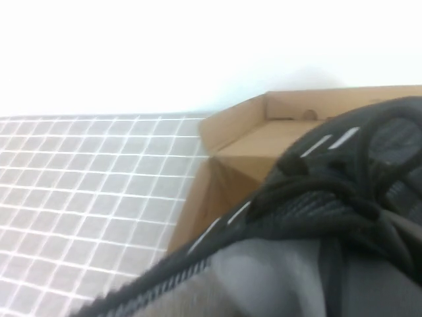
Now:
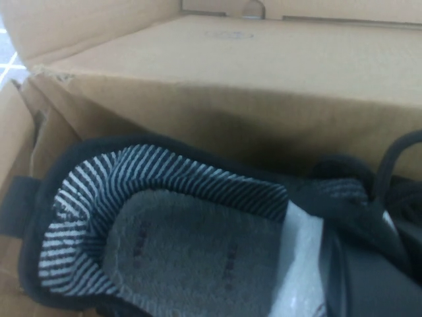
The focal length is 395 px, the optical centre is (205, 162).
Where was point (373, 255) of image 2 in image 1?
on the gripper
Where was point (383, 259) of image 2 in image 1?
on the gripper
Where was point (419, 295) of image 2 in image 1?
on the gripper
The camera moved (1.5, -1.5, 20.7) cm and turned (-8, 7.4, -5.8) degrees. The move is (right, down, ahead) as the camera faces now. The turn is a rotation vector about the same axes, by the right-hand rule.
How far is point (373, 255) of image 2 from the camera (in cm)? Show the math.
Match in image 1: it moves with the camera, so can't triangulate
Estimated depth ≈ 8.9 cm
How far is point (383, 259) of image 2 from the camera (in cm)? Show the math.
Match in image 1: it moves with the camera, so can't triangulate
Estimated depth ≈ 8.7 cm
